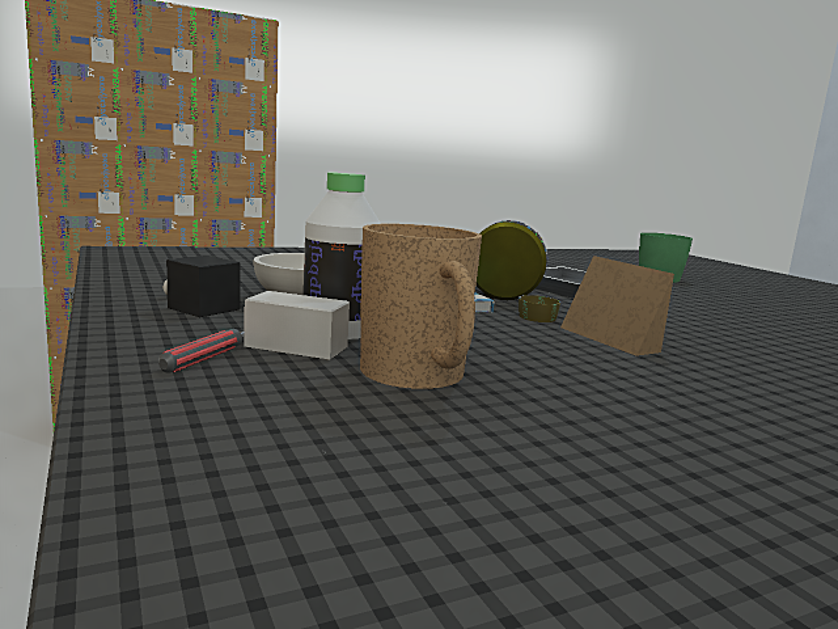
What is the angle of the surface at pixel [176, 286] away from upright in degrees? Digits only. 0
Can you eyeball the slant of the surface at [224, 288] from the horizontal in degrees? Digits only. 90
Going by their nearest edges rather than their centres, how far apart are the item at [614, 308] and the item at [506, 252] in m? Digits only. 0.083
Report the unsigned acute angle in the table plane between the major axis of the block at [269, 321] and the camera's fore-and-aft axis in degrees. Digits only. 76
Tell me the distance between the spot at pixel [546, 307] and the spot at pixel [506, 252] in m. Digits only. 0.101
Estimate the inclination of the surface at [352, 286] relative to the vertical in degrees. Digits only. 0
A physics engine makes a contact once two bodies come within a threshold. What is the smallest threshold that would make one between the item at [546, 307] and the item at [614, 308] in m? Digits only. 0.017
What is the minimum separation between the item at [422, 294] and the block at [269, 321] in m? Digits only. 0.021
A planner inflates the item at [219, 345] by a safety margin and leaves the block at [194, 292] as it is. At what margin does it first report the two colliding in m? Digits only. 0.065
